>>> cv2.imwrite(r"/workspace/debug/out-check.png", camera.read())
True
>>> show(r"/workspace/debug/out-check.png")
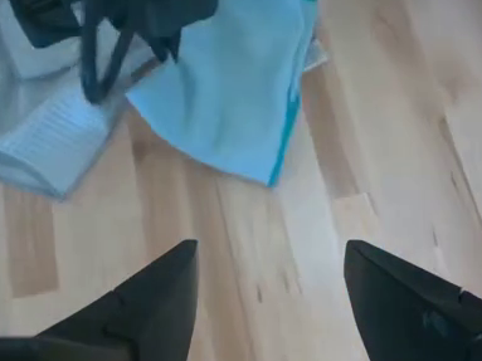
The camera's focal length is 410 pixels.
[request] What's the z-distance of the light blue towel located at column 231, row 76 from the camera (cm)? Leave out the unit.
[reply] 40.1
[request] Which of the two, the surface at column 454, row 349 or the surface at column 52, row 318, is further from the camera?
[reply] surface at column 52, row 318
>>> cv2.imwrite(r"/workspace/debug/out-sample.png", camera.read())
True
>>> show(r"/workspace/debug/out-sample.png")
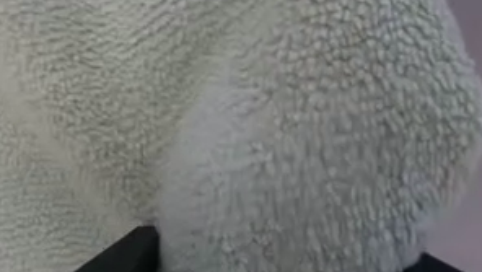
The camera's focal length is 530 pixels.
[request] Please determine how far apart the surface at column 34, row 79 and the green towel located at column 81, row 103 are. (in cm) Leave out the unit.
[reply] 1.2
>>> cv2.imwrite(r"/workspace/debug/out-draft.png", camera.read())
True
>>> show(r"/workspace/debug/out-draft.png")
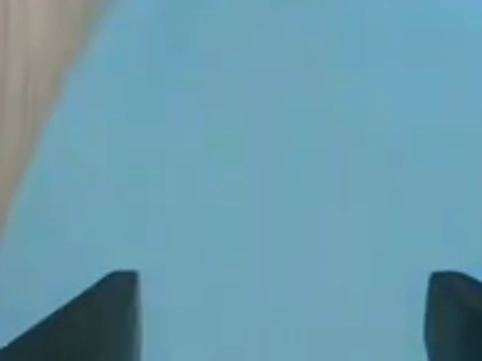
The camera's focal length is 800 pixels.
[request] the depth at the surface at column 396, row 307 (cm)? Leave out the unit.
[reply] 24.2
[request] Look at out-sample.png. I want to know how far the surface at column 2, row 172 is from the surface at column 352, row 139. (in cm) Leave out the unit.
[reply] 8.0
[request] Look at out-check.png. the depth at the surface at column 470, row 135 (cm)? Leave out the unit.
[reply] 39.5
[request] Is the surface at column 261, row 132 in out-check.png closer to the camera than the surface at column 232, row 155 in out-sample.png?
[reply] No.
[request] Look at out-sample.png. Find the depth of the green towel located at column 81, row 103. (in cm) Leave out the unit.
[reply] 10.7
